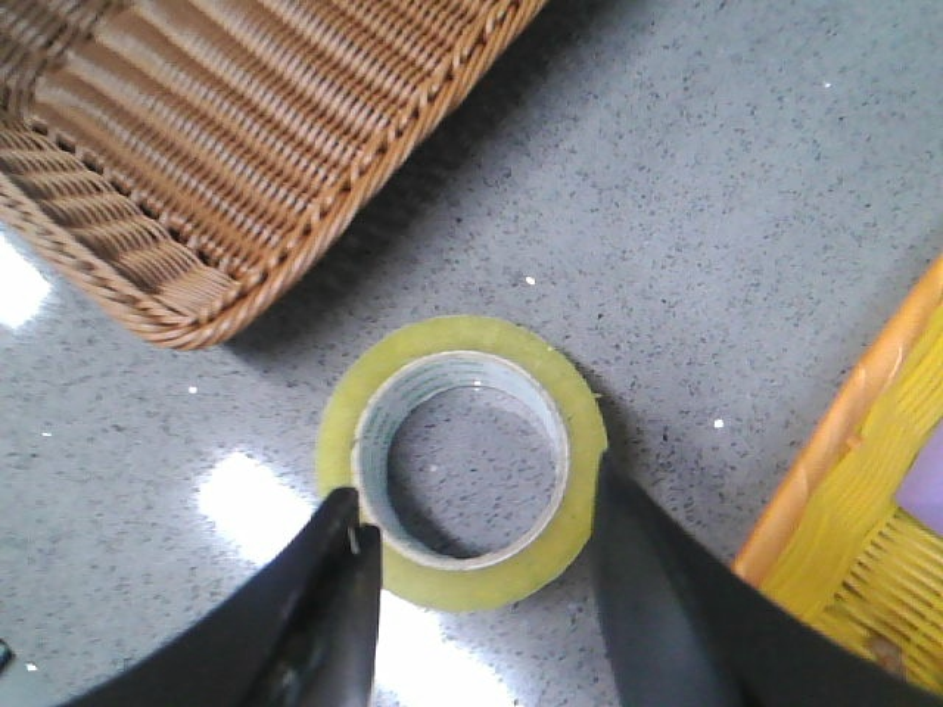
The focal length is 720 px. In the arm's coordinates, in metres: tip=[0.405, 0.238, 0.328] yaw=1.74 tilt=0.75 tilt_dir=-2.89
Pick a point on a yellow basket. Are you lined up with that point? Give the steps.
Yellow basket: pixel (833, 551)
Going straight down, the gripper lands at: (519, 589)
Error right in the picture ≈ 0.113 m
Error up in the picture ≈ 0.012 m
Picture right, in the arm's axes = (cos(yaw), sin(yaw)) = (cos(1.74), sin(1.74)) = (-0.168, 0.986)
Picture up, in the arm's axes = (-sin(yaw), cos(yaw)) = (-0.986, -0.168)
Move = error right × picture right + error up × picture up = 0.113 × (-0.168, 0.986) + 0.012 × (-0.986, -0.168) = (-0.031, 0.109) m
Goal = tip + move = (0.405, 0.238) + (-0.031, 0.109) = (0.374, 0.347) m
Length of the move = √((-0.031)² + 0.109²) = 0.113 m
Lined up (within 0.02 m)? 0.113 ≥ 0.02, so no
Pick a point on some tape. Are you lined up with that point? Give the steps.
Tape: pixel (433, 357)
Going straight down, the gripper lands at: (519, 589)
Error right in the picture ≈ -0.030 m
Error up in the picture ≈ 0.086 m
Picture right, in the arm's axes = (cos(yaw), sin(yaw)) = (cos(1.74), sin(1.74)) = (-0.168, 0.986)
Picture up, in the arm's axes = (-sin(yaw), cos(yaw)) = (-0.986, -0.168)
Move = error right × picture right + error up × picture up = -0.030 × (-0.168, 0.986) + 0.086 × (-0.986, -0.168) = (-0.080, -0.044) m
Goal = tip + move = (0.405, 0.238) + (-0.080, -0.044) = (0.325, 0.194) m
Length of the move = √((-0.080)² + (-0.044)²) = 0.091 m
Lined up (within 0.02 m)? 0.091 ≥ 0.02, so no
